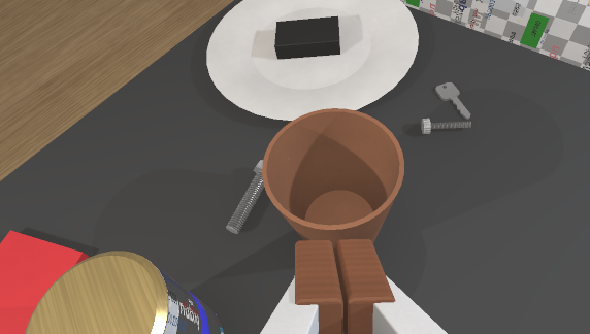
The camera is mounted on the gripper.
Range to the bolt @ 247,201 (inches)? 13.5 in
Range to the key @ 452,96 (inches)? 15.1 in
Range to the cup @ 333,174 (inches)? 13.1 in
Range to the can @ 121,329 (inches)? 8.1 in
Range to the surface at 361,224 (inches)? 9.2 in
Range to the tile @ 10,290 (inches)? 13.3 in
